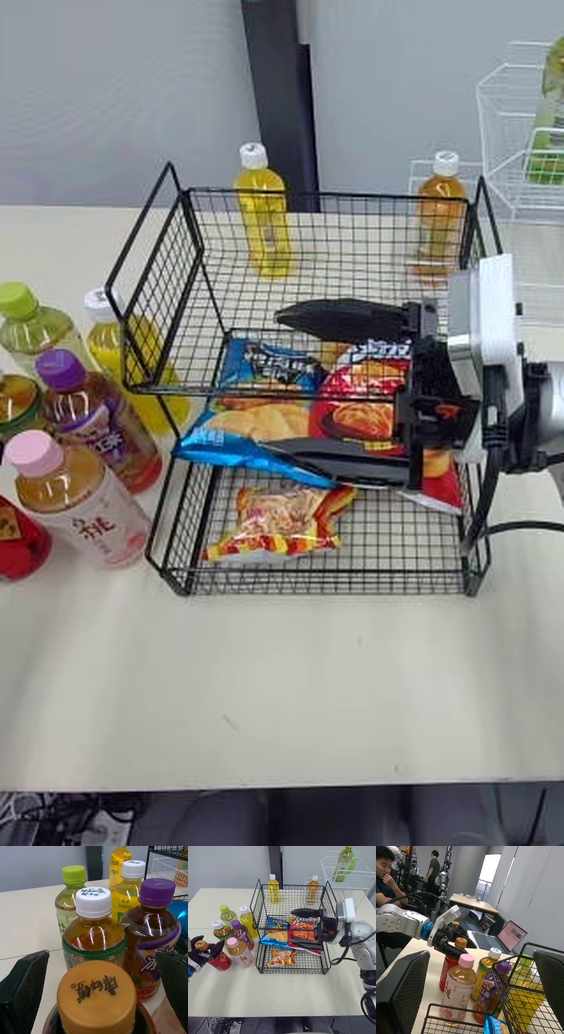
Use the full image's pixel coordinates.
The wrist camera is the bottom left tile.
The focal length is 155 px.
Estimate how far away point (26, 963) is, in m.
0.073
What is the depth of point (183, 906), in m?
0.252
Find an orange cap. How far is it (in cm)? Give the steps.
Location: (96, 996)
Opposite edges: (56, 997), (136, 997)
Apparent span = 136 - 56 = 80 px
Physical span ≈ 3.1 cm
Distance = focal length · physical span / apparent span = 155 · 3.1 / 80 = 6.0 cm
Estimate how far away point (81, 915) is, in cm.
12.4
